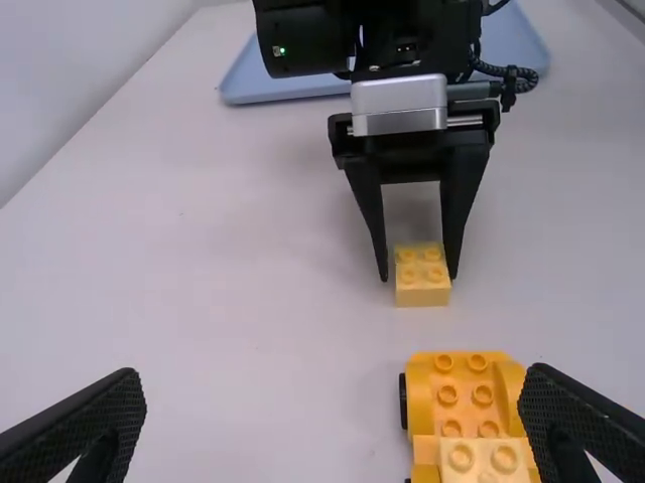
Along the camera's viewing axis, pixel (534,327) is 0.226 m out.
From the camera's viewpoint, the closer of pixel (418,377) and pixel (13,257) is pixel (418,377).
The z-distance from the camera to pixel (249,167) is 0.378 m.
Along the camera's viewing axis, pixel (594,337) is 0.217 m out.
